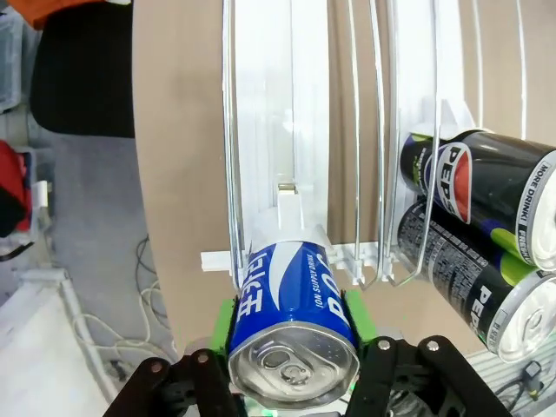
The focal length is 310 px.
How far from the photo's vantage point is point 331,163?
0.755 ft

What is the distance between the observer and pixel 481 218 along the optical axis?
0.136 m

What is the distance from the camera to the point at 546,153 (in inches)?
3.92

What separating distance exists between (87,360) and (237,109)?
5.492ft

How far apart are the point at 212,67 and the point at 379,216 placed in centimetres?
17.2

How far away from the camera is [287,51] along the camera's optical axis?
19.8 centimetres

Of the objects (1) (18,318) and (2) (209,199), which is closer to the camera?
(2) (209,199)

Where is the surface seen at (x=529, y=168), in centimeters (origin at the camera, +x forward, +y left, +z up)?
(10.3, -10.4, 2.4)

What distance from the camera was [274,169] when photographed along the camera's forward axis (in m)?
0.226

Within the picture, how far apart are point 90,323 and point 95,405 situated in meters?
0.484

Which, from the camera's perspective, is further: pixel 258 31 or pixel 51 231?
pixel 51 231

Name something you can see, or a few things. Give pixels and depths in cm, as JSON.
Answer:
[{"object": "blue can", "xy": [291, 304], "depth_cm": 11.8}, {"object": "dispenser", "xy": [278, 130], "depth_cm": 21.7}]

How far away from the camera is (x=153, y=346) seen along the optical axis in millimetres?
1354

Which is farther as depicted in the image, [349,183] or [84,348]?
[84,348]

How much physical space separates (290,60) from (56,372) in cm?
157.3

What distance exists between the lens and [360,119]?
0.220m

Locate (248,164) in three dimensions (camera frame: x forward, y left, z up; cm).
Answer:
(22.3, 2.6, 4.4)

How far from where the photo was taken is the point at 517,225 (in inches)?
4.23
